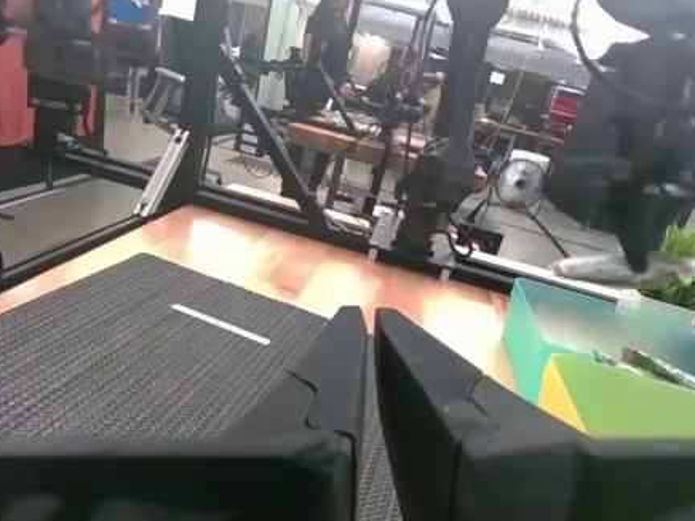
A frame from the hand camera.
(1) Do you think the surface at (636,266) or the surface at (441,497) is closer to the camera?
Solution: The surface at (441,497).
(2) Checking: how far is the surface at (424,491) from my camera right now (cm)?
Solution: Around 7.7 centimetres.
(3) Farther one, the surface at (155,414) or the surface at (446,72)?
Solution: The surface at (446,72).
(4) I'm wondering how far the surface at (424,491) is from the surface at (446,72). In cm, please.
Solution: Around 67.2 centimetres.
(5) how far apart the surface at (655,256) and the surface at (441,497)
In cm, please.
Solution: Around 52.8 centimetres.
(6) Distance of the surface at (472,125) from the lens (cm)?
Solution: Around 69.1 centimetres.
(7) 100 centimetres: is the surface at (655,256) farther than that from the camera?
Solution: No.
